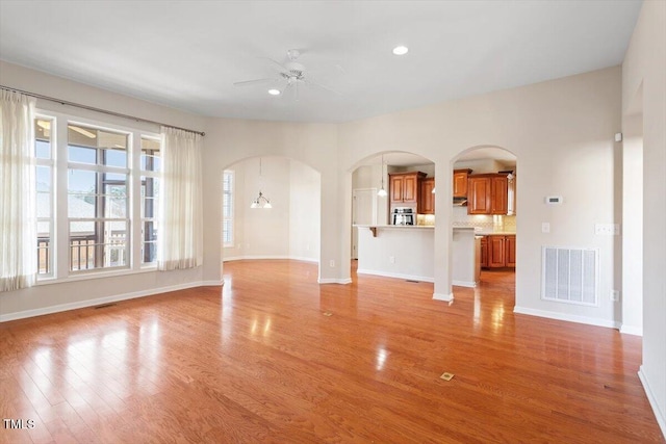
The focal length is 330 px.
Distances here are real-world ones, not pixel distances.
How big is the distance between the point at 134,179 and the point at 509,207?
865 cm

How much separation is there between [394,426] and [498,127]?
427 centimetres

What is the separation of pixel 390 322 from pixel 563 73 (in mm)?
3795

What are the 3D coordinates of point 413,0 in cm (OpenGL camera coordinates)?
(68, 188, -283)

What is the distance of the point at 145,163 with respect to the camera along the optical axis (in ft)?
18.4

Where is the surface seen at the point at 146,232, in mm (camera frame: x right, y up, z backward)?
(-3144, -175, -5629)

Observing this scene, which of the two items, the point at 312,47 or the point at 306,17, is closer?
the point at 306,17

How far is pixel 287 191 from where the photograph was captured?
424 inches

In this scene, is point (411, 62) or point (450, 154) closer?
point (411, 62)

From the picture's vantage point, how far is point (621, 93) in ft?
13.0

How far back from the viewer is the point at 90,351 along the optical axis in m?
3.19

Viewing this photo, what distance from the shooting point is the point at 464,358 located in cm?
312

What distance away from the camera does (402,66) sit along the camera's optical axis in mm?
4070

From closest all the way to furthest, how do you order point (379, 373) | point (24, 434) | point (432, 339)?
point (24, 434), point (379, 373), point (432, 339)

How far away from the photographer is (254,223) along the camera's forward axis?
34.3 ft

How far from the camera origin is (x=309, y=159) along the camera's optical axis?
6.57 metres

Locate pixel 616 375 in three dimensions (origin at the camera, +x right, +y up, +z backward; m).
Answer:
(2.36, -1.28, -2.78)

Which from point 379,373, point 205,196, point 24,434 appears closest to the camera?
point 24,434

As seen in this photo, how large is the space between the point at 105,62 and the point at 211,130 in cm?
229

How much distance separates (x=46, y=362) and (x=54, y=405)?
910mm

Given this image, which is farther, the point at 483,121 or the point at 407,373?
the point at 483,121

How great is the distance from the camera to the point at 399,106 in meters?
5.57

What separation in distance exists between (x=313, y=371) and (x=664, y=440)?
2.29m
